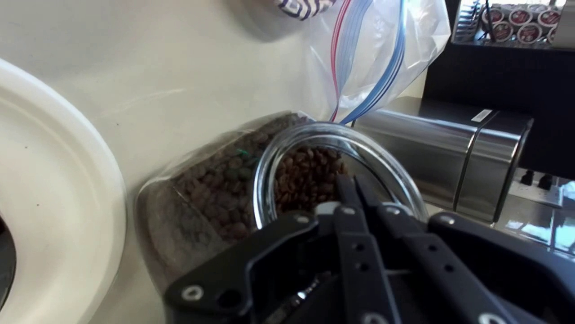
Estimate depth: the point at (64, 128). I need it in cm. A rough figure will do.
The point at (64, 128) sits about 19 centimeters away.
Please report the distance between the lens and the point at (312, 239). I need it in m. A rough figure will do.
I'd estimate 0.12 meters.
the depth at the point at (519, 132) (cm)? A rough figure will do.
Close to 42 centimeters.
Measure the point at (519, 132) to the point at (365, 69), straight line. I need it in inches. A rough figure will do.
Around 9 inches.
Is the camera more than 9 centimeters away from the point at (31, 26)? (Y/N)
Y
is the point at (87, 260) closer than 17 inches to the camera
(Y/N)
Y
